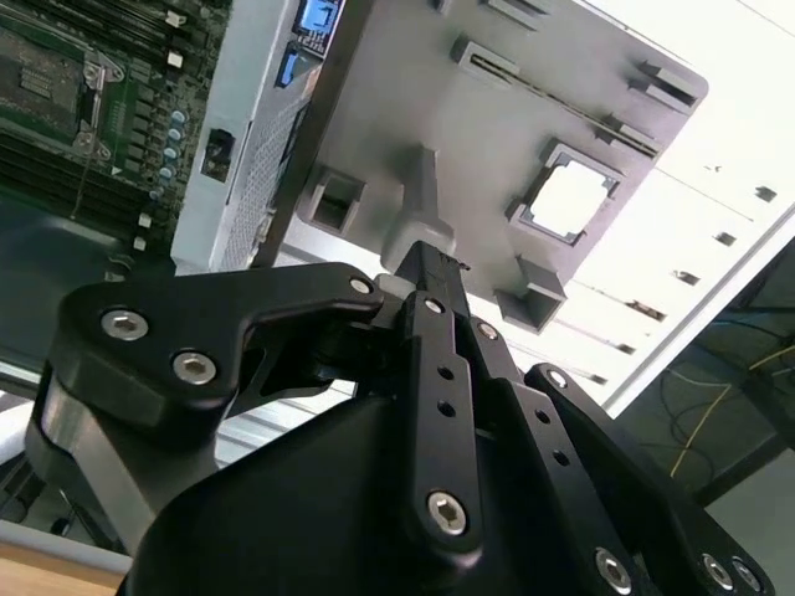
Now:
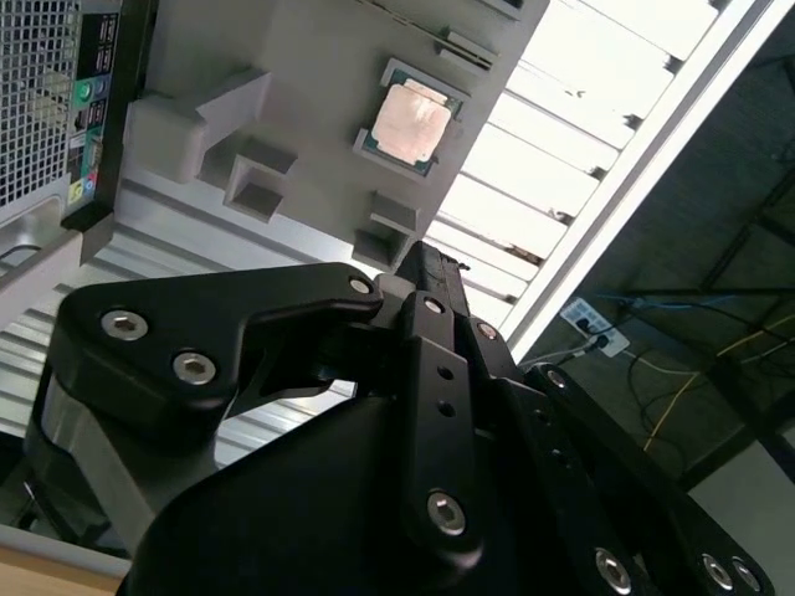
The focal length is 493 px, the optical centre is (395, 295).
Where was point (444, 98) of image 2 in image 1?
[602, 178]
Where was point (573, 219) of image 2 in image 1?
[696, 279]
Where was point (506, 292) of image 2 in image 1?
[621, 342]
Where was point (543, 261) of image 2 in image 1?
[663, 316]
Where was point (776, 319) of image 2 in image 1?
out of view
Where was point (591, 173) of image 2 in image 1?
[718, 237]
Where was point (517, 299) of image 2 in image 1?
[633, 349]
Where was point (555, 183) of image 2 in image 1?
[687, 248]
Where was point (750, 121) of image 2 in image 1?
hidden
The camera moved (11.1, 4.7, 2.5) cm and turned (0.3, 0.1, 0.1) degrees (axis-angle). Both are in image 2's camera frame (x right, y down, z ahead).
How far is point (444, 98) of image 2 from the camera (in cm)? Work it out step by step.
Same point in image 1: (602, 178)
Lens distortion: small
Corrected for the turn = (602, 178) rotated by (-0.3, -0.1, -0.1) degrees = (601, 180)
Parallax in x = 601 - 444 = 157 px
Pixels from centre = 601 - 395 = 206 px
Depth = (focal length * move right - pixels from centre * move ahead) / parallax = (493 * 11.1 - 206 * 2.5) / 157 = (5472.3 - 515) / 157 = 4957.3 / 157 = 31.6 cm
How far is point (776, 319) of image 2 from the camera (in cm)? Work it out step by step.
Same point in image 1: out of view, so can't triangulate
Depth ≈ 135.3 cm
